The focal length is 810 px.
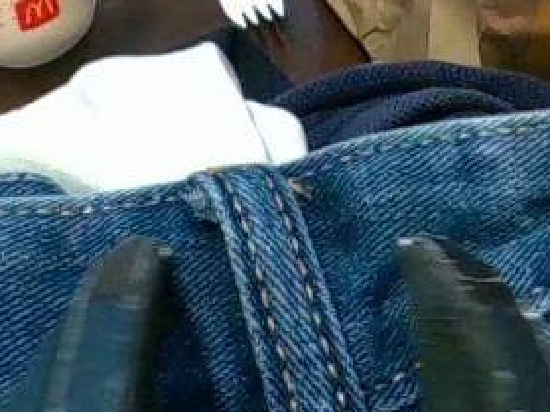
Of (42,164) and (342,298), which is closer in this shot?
(342,298)

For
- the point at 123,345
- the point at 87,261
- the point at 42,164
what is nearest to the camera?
the point at 123,345

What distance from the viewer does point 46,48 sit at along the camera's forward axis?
33.3 cm

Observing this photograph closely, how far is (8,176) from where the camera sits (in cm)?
13.4

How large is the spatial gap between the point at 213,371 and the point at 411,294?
2.8cm

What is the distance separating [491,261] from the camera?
4.57 inches

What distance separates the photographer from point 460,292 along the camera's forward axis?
0.09 m

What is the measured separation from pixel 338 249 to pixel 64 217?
0.04 meters

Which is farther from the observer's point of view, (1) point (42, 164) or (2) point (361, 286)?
(1) point (42, 164)

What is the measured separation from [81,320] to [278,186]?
0.129 feet

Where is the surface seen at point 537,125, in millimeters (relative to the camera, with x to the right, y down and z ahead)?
(41, -13, 126)

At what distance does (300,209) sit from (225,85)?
0.05 metres

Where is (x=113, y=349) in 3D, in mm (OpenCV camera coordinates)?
(-16, 14, 80)

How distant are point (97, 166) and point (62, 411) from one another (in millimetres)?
86

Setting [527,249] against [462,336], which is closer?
[462,336]

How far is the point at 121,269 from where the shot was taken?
9.5 cm

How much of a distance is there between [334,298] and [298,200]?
1.6 centimetres

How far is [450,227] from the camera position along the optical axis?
12.1 centimetres

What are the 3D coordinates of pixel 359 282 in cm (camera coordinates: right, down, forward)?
(1.2, 1.1, 11.6)

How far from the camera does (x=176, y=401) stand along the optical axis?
105 mm

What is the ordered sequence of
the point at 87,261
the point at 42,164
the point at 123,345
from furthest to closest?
the point at 42,164 > the point at 87,261 > the point at 123,345

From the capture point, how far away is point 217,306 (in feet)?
0.36

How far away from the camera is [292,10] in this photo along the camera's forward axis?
340 millimetres
